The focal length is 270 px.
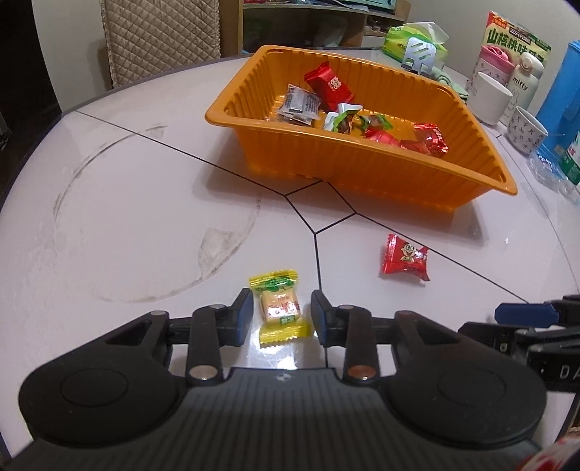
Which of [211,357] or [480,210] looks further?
[480,210]

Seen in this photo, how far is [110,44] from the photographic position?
24.20 inches

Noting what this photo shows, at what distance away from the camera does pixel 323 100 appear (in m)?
0.306

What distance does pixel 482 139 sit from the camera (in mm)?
218

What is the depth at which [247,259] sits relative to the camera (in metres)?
0.193

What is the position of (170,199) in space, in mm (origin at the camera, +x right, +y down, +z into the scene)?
(-97, -26, 219)

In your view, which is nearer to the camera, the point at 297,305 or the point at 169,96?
the point at 297,305

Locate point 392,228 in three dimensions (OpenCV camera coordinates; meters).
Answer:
(0.094, -0.001, 0.221)

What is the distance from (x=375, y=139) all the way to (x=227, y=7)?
2.869 feet

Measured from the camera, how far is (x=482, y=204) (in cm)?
25.3

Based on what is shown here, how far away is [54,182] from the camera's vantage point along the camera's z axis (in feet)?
0.731

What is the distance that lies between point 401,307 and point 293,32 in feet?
4.762

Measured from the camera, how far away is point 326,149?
19.9 cm

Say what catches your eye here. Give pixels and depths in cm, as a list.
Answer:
- yellow candy (280, 308): 15.9 cm

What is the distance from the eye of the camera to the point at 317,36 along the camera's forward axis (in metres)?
1.108

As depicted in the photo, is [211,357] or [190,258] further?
[190,258]

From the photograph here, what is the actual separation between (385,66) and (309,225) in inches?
9.99

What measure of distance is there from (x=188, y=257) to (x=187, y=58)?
962 mm
